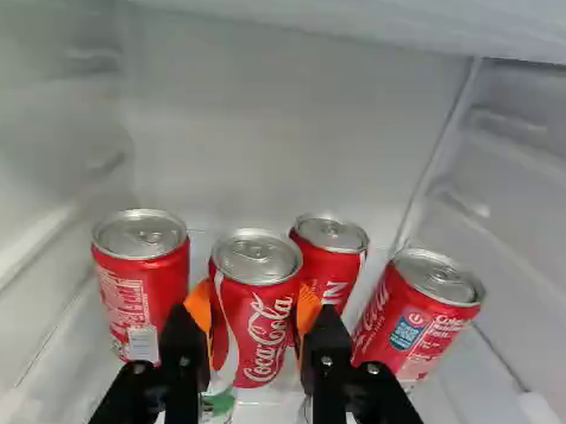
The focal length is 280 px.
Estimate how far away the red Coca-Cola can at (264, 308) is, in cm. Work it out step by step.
True size ≈ 4.4 cm
Edges: (212, 308), (294, 308)
Size in the image = 294 - 212 = 82 px
Distance from the camera = focal length · true size / size in the image = 280 · 4.4 / 82 = 15.0 cm
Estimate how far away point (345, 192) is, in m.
0.37
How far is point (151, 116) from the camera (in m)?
0.31
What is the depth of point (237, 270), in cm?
14.6
